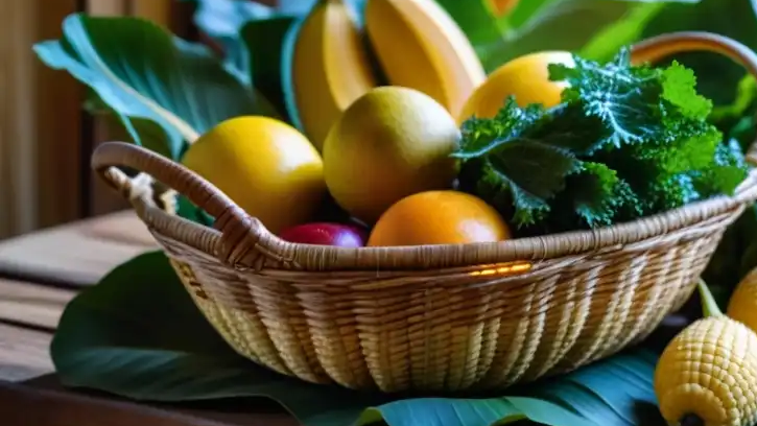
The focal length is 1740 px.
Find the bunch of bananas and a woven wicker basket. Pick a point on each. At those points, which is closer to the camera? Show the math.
Bunch of bananas: at (375, 44), depth ≈ 112.2 cm
Woven wicker basket: at (445, 284), depth ≈ 84.7 cm
Compare the depths: 84.7 < 112.2
Closer to the camera: woven wicker basket
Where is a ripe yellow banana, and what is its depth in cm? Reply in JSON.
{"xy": [328, 56], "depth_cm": 110.7}
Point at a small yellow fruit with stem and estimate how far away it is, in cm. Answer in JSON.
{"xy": [713, 378], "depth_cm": 86.2}
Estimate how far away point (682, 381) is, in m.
0.868
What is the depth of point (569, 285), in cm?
88.0
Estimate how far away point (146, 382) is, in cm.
94.1
